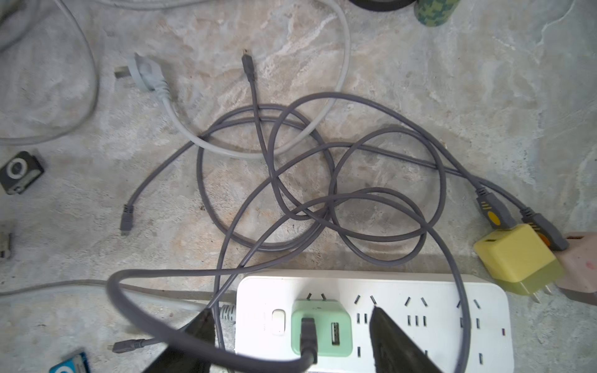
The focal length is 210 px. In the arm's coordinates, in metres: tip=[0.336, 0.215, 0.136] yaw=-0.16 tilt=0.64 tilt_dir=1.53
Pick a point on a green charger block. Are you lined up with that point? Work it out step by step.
Green charger block: at (330, 316)
Going straight down, the gripper lands at: (299, 277)
Error right in the image ~ 0.023 m
Error up in the image ~ -0.016 m
Image right, in the arm's axes = (cos(yaw), sin(yaw)) = (cos(-0.16), sin(-0.16)) = (0.987, -0.159)
Image up, in the arm's axes = (-sin(yaw), cos(yaw)) = (0.159, 0.987)
Move = error right * image right + error up * image up = 0.023 * (0.987, -0.159) + (-0.016) * (0.159, 0.987) = (0.020, -0.019) m
New position = tip + move = (0.336, 0.215) + (0.020, -0.019) = (0.356, 0.196) m
Length of the move = sqrt(0.020**2 + (-0.019)**2) = 0.028 m
Lined up (within 0.02 m)? 0.028 >= 0.02, so no
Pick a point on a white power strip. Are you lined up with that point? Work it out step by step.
White power strip: at (417, 298)
Going straight down, the gripper lands at: (299, 277)
Error right in the image ~ 0.101 m
Error up in the image ~ -0.014 m
Image right, in the arm's axes = (cos(yaw), sin(yaw)) = (cos(-0.16), sin(-0.16)) = (0.987, -0.159)
Image up, in the arm's axes = (-sin(yaw), cos(yaw)) = (0.159, 0.987)
Move = error right * image right + error up * image up = 0.101 * (0.987, -0.159) + (-0.014) * (0.159, 0.987) = (0.097, -0.030) m
New position = tip + move = (0.336, 0.215) + (0.097, -0.030) = (0.433, 0.185) m
Length of the move = sqrt(0.097**2 + (-0.030)**2) = 0.102 m
Lined up (within 0.02 m)? 0.102 >= 0.02, so no
